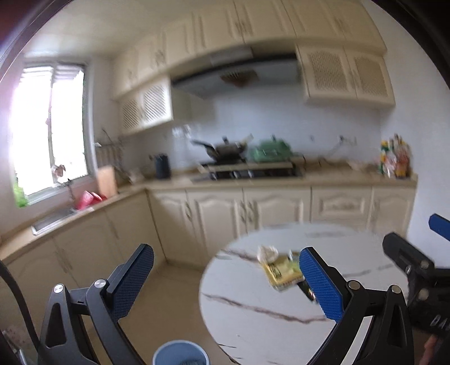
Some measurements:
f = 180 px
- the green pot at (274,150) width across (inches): 5.8
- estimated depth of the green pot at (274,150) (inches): 43.7
